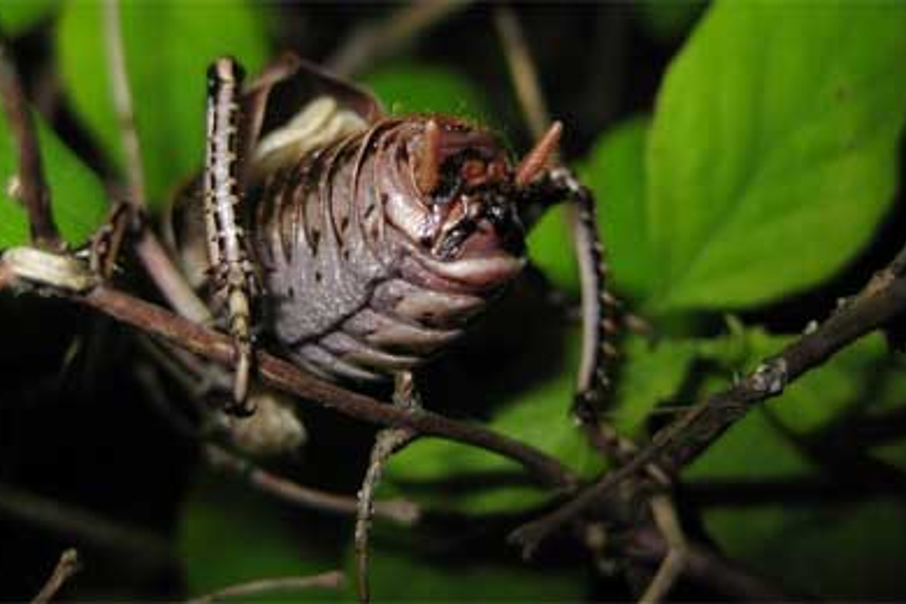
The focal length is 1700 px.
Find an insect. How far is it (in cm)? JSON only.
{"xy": [363, 224], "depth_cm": 9.1}
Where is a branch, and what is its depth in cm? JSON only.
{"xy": [319, 389], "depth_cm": 8.6}
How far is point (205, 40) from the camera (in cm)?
13.1
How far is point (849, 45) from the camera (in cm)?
11.0
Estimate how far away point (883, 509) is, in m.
0.114
